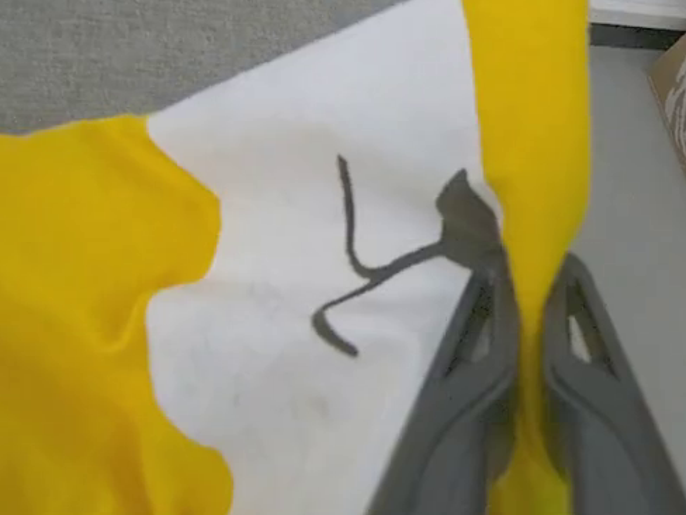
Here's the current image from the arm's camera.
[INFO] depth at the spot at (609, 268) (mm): 653
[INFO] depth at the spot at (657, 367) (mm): 626
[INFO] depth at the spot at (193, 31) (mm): 232
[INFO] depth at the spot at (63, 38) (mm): 218
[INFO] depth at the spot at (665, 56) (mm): 717
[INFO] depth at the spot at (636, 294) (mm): 651
